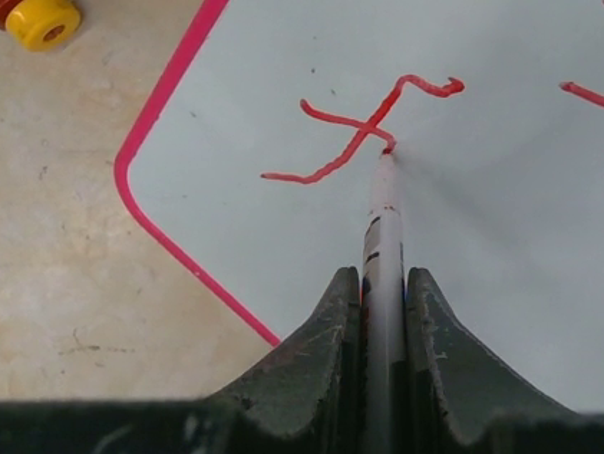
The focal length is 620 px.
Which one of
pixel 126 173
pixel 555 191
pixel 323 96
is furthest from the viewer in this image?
pixel 126 173

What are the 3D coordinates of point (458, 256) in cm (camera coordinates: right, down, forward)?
(5.2, 1.0, 20.0)

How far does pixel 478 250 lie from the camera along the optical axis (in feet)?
0.637

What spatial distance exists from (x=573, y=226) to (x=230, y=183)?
0.124 meters

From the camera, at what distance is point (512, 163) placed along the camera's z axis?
0.548ft

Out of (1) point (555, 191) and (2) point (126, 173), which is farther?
(2) point (126, 173)

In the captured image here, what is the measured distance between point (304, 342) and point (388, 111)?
0.333ft

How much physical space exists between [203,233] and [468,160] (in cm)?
12.4

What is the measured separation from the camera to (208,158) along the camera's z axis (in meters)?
0.232

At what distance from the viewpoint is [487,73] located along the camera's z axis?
0.502ft

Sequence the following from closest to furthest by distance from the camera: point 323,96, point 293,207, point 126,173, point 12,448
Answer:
point 12,448 < point 323,96 < point 293,207 < point 126,173

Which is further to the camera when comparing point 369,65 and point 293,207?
point 293,207

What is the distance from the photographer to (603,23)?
12.8 cm

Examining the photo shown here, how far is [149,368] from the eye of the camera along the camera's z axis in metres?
0.307

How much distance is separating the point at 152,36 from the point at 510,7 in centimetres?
19.9

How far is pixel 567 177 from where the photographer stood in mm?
161

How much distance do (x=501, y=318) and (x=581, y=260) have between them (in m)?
0.041

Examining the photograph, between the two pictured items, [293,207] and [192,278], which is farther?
[192,278]

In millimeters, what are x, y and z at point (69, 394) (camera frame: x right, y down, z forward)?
(-104, 76, 308)

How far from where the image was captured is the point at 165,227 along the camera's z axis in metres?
0.271

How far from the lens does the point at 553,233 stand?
175 mm

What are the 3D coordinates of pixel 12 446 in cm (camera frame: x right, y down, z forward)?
(-1.5, 1.1, 3.5)

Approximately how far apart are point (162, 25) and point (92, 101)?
47 millimetres
